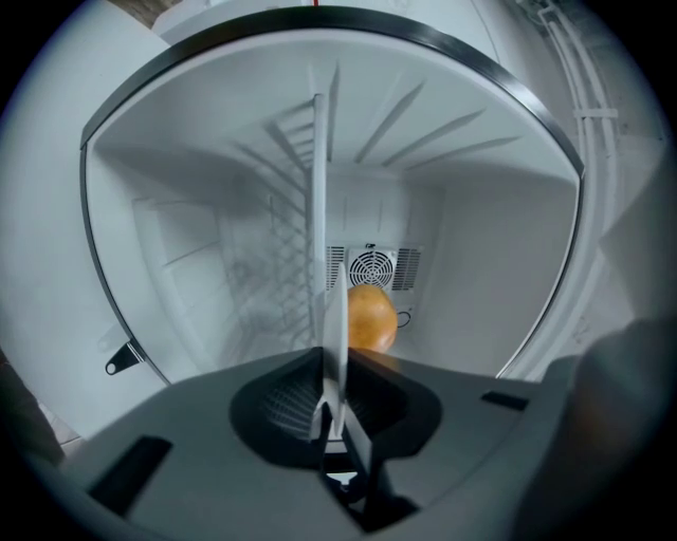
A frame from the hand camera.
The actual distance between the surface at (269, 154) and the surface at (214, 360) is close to 29.1cm.
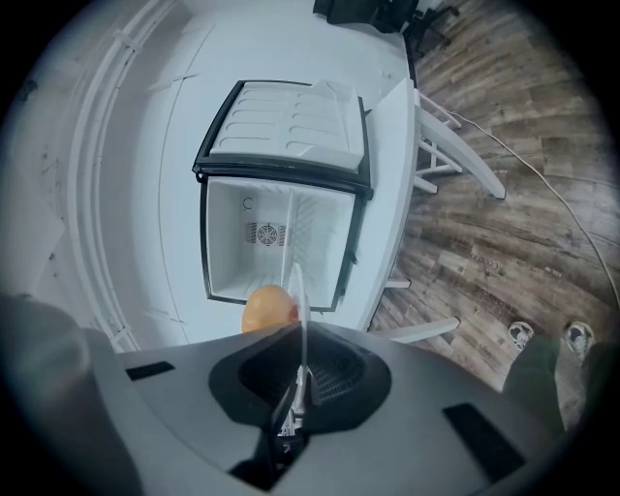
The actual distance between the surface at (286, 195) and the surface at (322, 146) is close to 30.4cm.
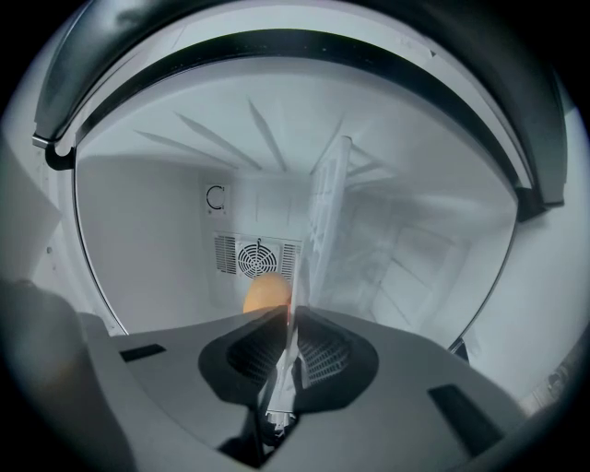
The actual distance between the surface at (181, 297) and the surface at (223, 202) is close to 20.4cm.
